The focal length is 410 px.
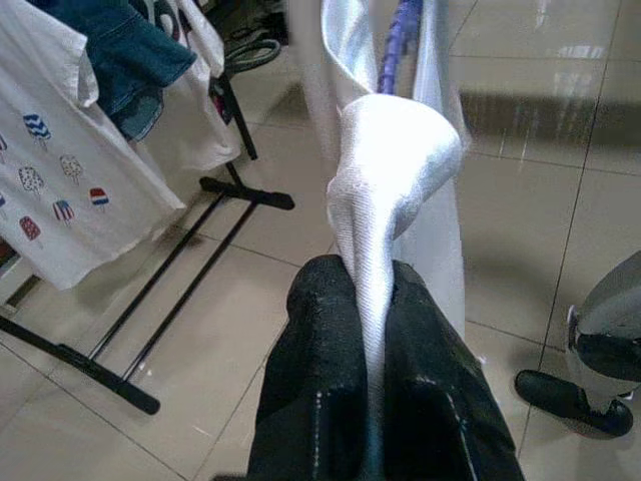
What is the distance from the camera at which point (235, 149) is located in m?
1.093

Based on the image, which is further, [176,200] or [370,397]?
[176,200]

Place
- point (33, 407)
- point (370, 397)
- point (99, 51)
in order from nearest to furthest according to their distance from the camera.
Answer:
point (370, 397) → point (99, 51) → point (33, 407)

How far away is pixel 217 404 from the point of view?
91.6 cm

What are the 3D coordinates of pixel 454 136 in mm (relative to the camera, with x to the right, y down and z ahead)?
(30, -25, 96)

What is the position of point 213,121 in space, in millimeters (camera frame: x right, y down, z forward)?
(-286, -306, 1029)

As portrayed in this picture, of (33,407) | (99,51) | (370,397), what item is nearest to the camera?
(370,397)

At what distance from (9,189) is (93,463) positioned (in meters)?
0.611

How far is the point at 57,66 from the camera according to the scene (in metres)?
0.664

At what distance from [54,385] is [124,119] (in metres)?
0.710

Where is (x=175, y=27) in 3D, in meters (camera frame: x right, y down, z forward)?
(-0.317, -0.452, 0.848)

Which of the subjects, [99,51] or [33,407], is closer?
[99,51]

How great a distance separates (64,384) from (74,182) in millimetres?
556

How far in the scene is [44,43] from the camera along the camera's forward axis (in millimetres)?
643

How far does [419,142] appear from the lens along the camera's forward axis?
0.281 feet

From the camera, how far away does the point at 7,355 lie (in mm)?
1126

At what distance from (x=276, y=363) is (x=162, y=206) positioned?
906mm

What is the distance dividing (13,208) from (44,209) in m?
0.051

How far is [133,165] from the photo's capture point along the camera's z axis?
814 mm

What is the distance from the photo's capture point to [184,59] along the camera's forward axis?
0.784m

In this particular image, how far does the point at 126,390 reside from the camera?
947 mm

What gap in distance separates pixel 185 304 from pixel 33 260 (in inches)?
14.42

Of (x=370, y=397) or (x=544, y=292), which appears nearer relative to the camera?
(x=370, y=397)
